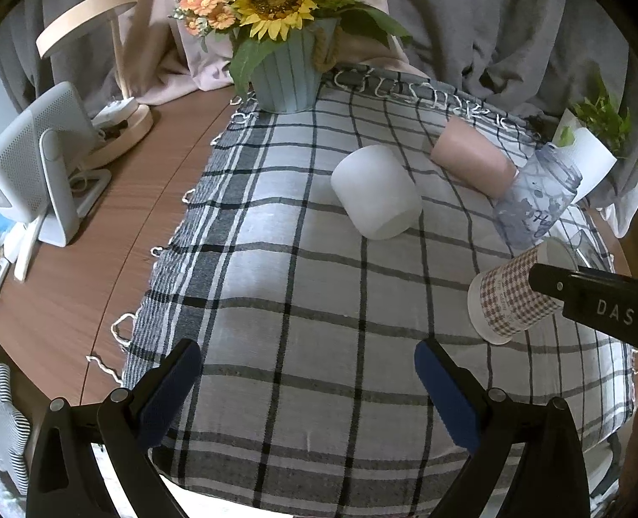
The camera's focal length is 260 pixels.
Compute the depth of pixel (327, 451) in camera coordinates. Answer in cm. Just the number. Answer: 14.4
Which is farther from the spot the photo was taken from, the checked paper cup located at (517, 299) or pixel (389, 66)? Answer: pixel (389, 66)
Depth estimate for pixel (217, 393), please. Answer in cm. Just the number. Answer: 16.0
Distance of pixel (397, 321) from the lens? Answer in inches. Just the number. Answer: 7.8
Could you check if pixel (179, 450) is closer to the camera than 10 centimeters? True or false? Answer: false
